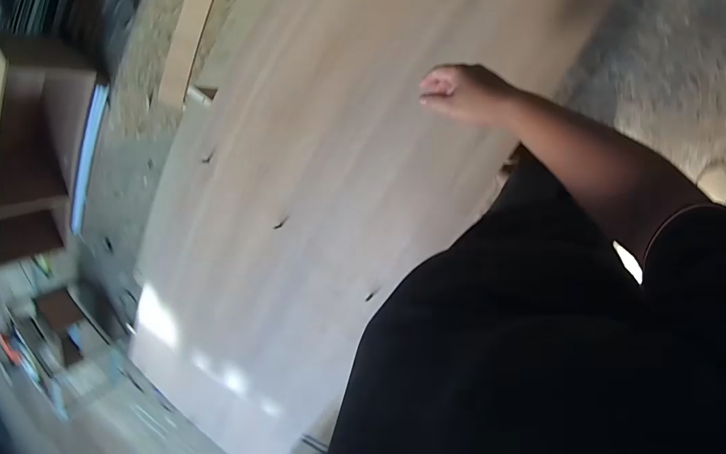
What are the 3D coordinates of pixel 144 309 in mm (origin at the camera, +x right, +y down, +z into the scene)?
(-688, 273, 1174)

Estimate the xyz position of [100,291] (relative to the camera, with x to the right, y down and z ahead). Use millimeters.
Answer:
(-1510, 413, 2045)

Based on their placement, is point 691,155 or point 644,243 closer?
point 644,243

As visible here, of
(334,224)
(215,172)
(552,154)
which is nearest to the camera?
(552,154)

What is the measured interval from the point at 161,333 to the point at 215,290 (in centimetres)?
32.3

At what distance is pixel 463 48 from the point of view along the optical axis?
2.220ft

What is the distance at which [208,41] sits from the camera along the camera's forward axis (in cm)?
149.7

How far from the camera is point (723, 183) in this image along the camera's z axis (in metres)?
0.977

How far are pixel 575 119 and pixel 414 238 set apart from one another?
0.454 m

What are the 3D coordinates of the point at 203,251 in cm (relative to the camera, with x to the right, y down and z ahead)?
(-40.5, 7.0, 101.3)

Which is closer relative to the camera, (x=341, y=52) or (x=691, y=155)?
(x=341, y=52)

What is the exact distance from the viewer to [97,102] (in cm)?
175.4

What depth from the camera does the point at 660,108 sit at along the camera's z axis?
102.0 centimetres

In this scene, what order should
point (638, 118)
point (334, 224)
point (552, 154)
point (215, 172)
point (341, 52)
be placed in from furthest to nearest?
point (638, 118)
point (215, 172)
point (334, 224)
point (341, 52)
point (552, 154)

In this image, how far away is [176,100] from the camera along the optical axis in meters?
1.597

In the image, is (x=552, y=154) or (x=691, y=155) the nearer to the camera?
(x=552, y=154)

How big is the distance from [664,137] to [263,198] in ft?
3.834

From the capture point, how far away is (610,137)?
33.9cm

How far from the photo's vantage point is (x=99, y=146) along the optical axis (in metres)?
1.855

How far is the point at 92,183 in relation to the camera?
1.942 meters

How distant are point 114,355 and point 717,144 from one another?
2968 mm

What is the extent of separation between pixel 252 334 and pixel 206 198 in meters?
0.345

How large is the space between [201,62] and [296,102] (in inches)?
38.55
